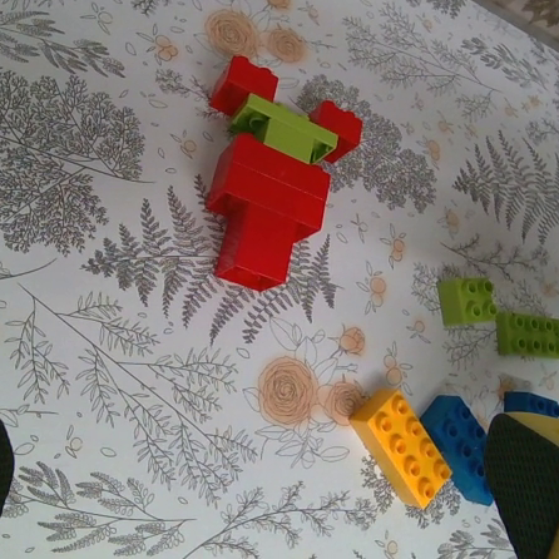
With image x growing to the right, if the target is the orange-yellow brick at (402,446) and the gripper is at the green brick at (293,134), is the error (target x minus gripper x) negative or positive? Answer: positive
Would panning the wrist camera slightly right bring the orange-yellow brick at (402,446) nearer the image centre? Answer: yes
